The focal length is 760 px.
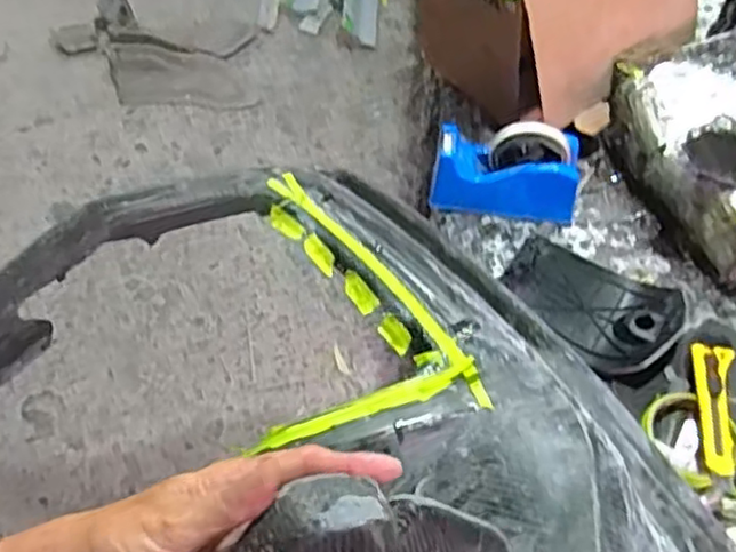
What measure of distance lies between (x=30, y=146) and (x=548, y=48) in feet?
5.147

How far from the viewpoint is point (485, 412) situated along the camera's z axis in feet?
1.894

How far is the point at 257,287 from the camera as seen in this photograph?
1727 millimetres

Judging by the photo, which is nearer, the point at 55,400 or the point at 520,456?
the point at 520,456

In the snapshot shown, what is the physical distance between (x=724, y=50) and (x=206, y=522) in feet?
2.557

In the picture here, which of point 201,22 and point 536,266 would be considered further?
point 201,22

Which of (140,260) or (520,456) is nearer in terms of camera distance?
(520,456)

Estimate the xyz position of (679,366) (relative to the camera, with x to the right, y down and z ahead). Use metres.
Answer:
(0.309, 0.089, 0.746)

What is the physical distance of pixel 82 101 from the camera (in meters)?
2.031

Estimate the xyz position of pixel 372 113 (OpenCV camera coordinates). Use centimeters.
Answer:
(1.2, -42.5, 197.5)

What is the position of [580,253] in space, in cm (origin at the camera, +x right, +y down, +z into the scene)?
(23.6, -2.6, 83.6)

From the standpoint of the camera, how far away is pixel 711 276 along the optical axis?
2.690ft

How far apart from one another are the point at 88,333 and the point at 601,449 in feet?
4.372

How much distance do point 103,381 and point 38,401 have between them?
0.130 meters

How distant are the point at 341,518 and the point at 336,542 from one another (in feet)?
0.036

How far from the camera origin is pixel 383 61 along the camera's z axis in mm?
2084

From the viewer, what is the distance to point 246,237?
1762 mm

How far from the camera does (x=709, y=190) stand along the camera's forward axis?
0.766m

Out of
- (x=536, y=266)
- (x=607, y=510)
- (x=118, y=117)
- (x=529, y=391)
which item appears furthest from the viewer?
(x=118, y=117)

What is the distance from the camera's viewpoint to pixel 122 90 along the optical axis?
202.3 centimetres

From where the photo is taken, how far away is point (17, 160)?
6.368ft

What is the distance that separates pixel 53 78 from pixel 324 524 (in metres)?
2.036

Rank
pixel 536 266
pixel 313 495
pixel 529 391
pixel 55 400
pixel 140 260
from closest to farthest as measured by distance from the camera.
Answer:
pixel 313 495 < pixel 529 391 < pixel 536 266 < pixel 55 400 < pixel 140 260
